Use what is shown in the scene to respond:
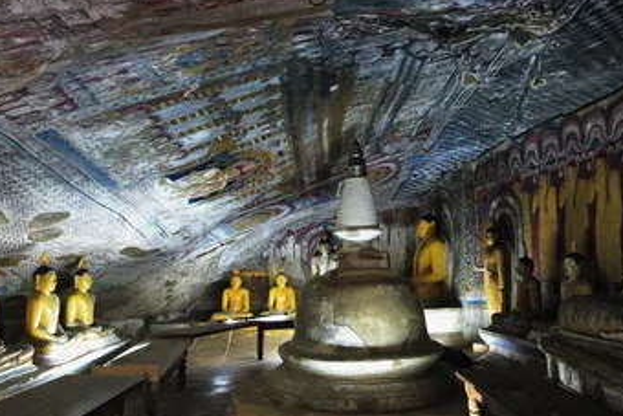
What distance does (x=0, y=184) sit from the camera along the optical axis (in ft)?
15.4

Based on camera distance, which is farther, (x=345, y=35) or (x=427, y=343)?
(x=427, y=343)

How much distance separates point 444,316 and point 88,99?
7.40 m

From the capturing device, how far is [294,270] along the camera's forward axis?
1354 centimetres

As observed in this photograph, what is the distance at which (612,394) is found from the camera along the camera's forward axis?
3195 millimetres

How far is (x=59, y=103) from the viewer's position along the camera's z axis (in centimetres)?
367

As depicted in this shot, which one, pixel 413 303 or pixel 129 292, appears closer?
pixel 413 303

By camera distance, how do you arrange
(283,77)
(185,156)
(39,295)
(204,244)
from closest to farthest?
(283,77), (185,156), (39,295), (204,244)

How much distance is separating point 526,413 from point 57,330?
213 inches

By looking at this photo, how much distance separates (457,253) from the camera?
10573 millimetres

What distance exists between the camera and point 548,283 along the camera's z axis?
23.1 feet

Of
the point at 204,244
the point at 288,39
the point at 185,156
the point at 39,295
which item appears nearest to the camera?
the point at 288,39

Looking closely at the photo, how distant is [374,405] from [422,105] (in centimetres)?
307

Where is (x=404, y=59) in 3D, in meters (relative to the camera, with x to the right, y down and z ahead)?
(0.75, -1.20, 4.55)

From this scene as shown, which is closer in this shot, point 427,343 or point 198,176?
point 427,343

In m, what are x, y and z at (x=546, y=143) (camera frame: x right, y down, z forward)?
(2.93, -0.80, 7.02)

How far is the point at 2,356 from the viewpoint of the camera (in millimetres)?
5490

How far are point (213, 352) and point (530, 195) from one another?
18.0 feet

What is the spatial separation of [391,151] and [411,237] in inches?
238

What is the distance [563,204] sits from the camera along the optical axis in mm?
6688

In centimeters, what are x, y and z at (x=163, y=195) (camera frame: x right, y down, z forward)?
(-154, -15, 616)

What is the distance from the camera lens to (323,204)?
35.4 feet

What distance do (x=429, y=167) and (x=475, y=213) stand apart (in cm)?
108
